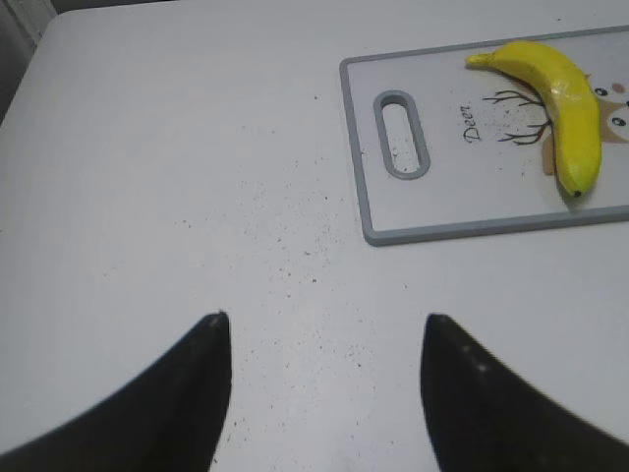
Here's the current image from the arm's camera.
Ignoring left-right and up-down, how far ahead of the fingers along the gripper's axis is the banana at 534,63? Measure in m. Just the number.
0.366
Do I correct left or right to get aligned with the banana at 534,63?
right
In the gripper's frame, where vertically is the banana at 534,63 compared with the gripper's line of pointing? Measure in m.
0.052 up
